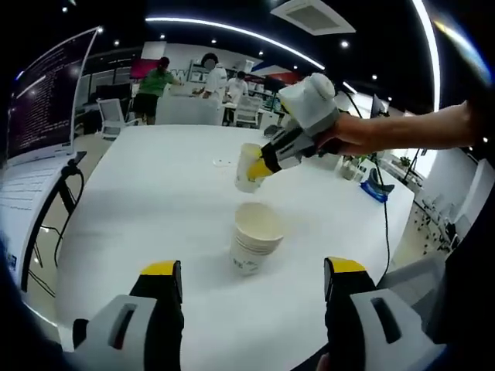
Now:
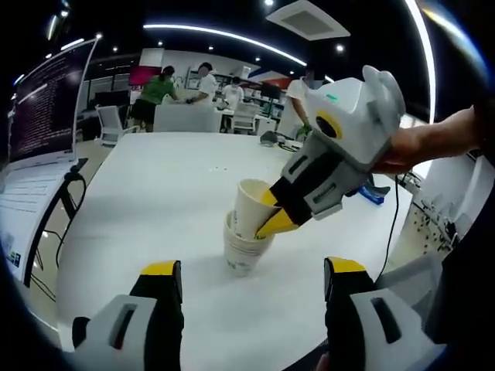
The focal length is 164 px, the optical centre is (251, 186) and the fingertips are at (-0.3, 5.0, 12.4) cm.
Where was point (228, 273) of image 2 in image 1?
[234, 272]
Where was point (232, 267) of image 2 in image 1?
[238, 266]
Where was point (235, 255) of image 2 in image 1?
[242, 254]
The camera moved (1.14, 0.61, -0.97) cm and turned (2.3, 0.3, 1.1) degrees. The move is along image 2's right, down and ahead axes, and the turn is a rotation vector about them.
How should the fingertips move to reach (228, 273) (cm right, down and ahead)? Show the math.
Same point in image 1: (234, 272)
Lens distortion: too large to triangulate
Depth by eye ≈ 26.9 cm
Right of the camera ≈ -4.2 cm
Down from the camera ≈ 15.8 cm
From the fingertips = (right, down, depth) - fingertips = (-4.2, 15.8, 26.9) - (-0.3, 5.0, 12.4) = (-3.9, 10.8, 14.5) cm
Would closing now pinch that exact spot? no
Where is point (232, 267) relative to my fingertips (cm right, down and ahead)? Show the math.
Same point in image 1: (238, 266)
Lens distortion: small
Without the rotation = (238, 266) rotated by (-2.3, -0.3, -1.1) degrees = (238, 275)
Parallax in y = 275 - 267 = 8 px, too small to triangulate
Depth by eye ≈ 25.2 cm
Right of the camera ≈ -3.3 cm
Down from the camera ≈ 13.5 cm
From the fingertips = (right, down, depth) - fingertips = (-3.3, 13.5, 25.2) - (-0.3, 5.0, 12.4) = (-3.0, 8.5, 12.8) cm
Would closing now pinch that exact spot? no
